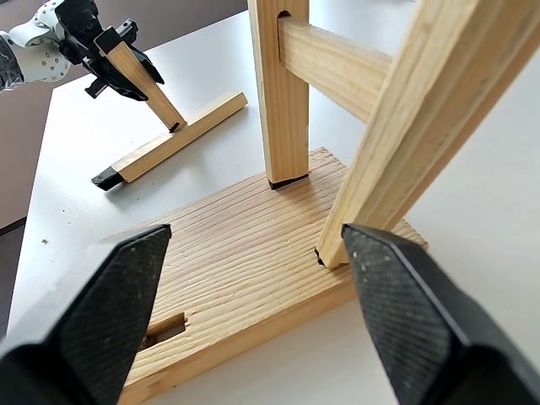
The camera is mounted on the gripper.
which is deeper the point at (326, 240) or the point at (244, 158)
The point at (244, 158) is further.
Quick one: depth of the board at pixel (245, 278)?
Around 17.7cm.
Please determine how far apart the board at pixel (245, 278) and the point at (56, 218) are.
~26.7cm
